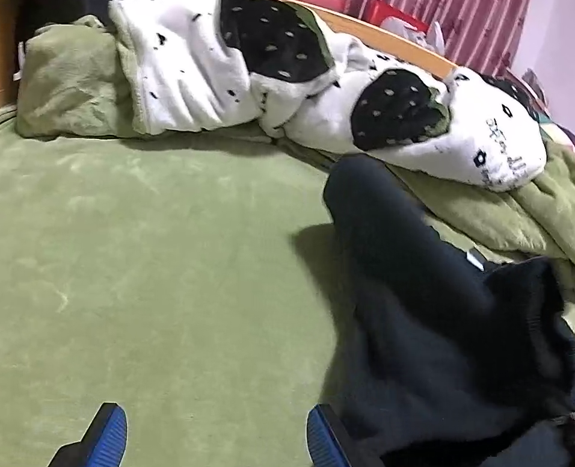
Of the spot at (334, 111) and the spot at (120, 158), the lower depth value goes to the spot at (120, 158).
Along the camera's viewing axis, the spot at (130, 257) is 11 inches out.
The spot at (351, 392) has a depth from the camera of 9 inches.
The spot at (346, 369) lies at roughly 10 inches from the camera.
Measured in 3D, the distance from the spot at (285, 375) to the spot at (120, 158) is 13 inches.
